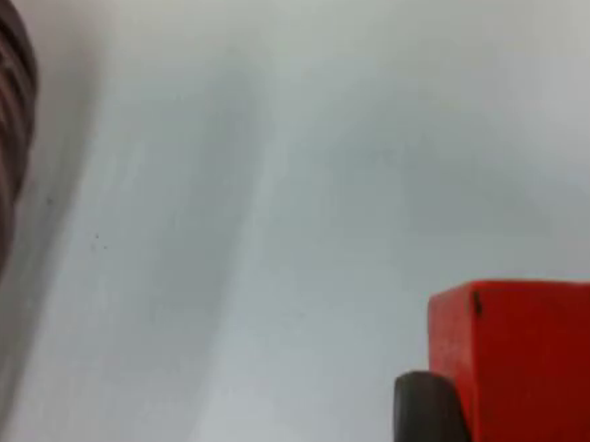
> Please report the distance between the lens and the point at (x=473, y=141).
Approx. 248 mm.
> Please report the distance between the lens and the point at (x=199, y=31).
Approx. 251 mm.
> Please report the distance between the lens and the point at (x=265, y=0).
Approx. 252 mm.
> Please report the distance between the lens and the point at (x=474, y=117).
Approx. 249 mm.
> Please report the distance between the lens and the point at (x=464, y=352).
Approx. 105 mm.
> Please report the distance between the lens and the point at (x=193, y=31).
Approx. 251 mm.
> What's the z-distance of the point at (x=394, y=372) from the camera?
Approx. 239 mm.
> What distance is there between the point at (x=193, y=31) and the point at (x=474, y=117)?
Approx. 91 mm.
